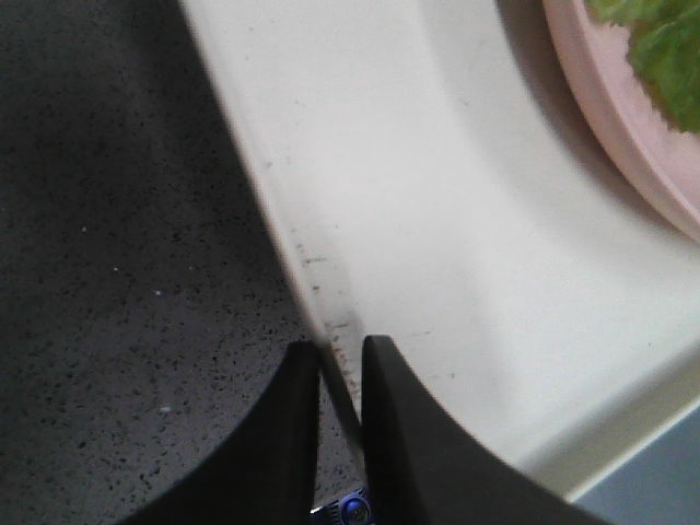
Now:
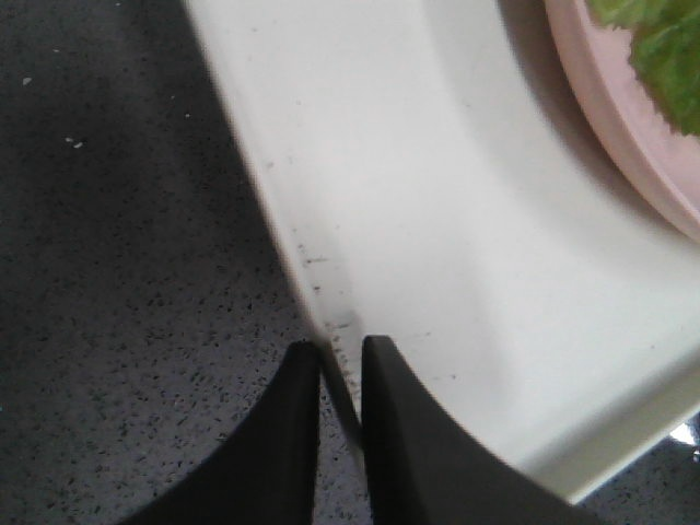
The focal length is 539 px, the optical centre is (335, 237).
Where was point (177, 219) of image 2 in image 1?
[70, 40]
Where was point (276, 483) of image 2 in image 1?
on the gripper
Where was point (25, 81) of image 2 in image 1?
out of view
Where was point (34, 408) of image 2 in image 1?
out of view
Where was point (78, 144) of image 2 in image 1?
out of view
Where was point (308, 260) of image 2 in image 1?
moved
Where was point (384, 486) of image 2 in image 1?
on the gripper
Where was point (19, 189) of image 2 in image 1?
out of view
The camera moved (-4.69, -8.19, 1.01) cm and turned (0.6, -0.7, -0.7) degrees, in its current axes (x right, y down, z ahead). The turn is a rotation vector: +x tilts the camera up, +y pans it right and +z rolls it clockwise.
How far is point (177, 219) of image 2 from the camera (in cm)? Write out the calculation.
In image 1: (70, 40)
Lens distortion: small
Corrected for the turn = (70, 40) rotated by (-0.6, 0.7, 0.7) degrees = (81, 44)
Shift in y = 44 - 219 = -175 px
Pixels from centre = 44 - 237 = -193 px
Depth = (focal length * move down - pixels from centre * move ahead) / shift = (539 * (-8.19) - (-193) * 1.01) / (-175) = (-4414.41 - (-194.93)) / (-175) = -4219.48 / (-175) = 24.1 cm
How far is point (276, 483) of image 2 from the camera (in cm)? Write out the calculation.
In image 1: it moves with the camera, so can't triangulate
Estimated depth: about 6.5 cm
